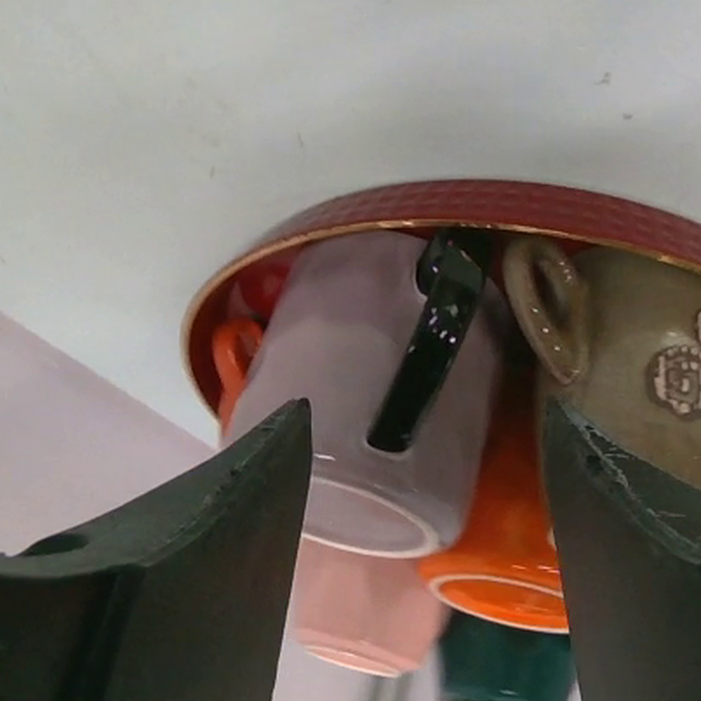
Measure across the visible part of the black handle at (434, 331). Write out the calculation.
Real size ≈ 6.5 cm
Edges: (400, 450), (464, 230)
Apparent size = √((464 - 400)² + (450 - 230)²) = 229 px
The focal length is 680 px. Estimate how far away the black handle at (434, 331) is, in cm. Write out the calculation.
Distance = focal length · real size / apparent size = 680 · 6.5 / 229 = 19.3 cm
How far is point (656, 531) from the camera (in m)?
0.075
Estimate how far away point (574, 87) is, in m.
0.174
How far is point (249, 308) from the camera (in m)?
0.291
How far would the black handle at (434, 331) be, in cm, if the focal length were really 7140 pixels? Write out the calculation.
Distance = focal length · real size / apparent size = 7140 · 6.5 / 229 = 202.7 cm
